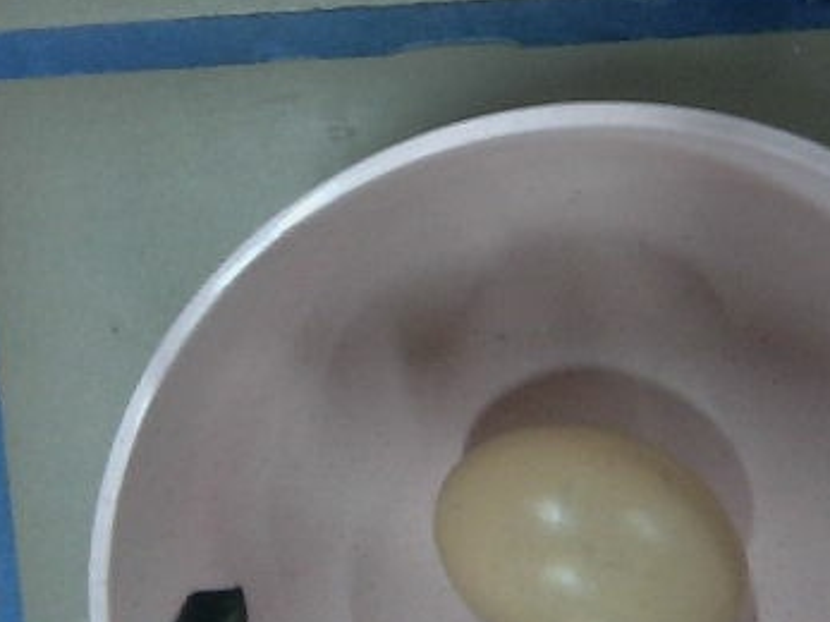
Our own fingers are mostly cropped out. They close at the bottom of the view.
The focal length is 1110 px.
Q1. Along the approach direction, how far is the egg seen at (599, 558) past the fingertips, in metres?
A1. 0.035 m.

